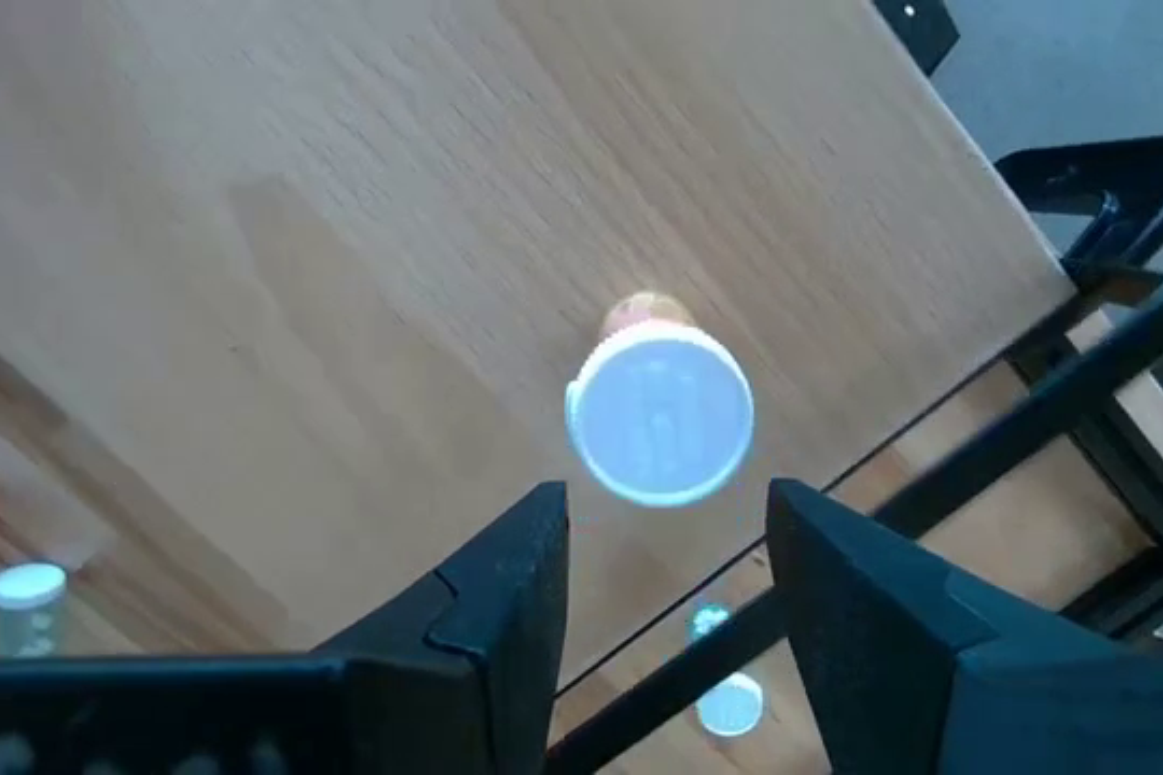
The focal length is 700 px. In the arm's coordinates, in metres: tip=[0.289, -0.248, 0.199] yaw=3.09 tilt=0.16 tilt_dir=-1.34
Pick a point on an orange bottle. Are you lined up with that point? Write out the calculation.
Orange bottle: pixel (657, 410)
Where the gripper would land: (681, 508)
Gap right in the picture ~ -0.004 m
Gap up in the picture ~ 0.018 m
Picture right, in the arm's axes = (cos(yaw), sin(yaw)) = (cos(3.09), sin(3.09)) = (-0.999, 0.052)
Picture up, in the arm's axes = (-sin(yaw), cos(yaw)) = (-0.052, -0.999)
Move = gap right * picture right + gap up * picture up = -0.004 * (-0.999, 0.052) + 0.018 * (-0.052, -0.999) = (0.003, -0.018) m
New position = tip + move = (0.289, -0.248) + (0.003, -0.018) = (0.292, -0.266) m
Distance to move = sqrt(0.003**2 + (-0.018)**2) = 0.018 m
Lined up (within 0.02 m)? 0.018 < 0.02, so yes
